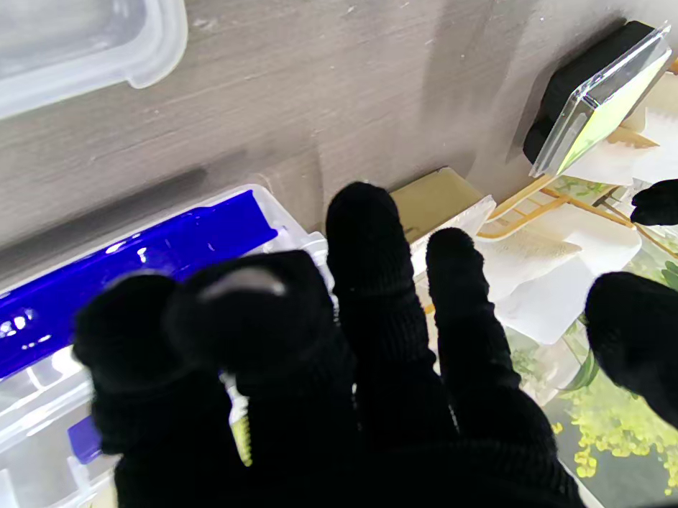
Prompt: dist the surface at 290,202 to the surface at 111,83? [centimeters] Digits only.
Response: 13.7

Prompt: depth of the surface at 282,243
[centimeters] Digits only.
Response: 20.3

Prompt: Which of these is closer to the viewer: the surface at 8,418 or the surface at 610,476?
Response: surface at 8,418

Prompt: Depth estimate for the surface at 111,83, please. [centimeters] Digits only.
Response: 13.8

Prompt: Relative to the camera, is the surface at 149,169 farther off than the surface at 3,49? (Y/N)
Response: Y

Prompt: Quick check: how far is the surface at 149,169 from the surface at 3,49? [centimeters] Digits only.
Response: 7.2

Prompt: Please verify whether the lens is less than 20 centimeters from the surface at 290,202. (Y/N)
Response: N

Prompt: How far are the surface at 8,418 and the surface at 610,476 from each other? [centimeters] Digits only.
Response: 47.9

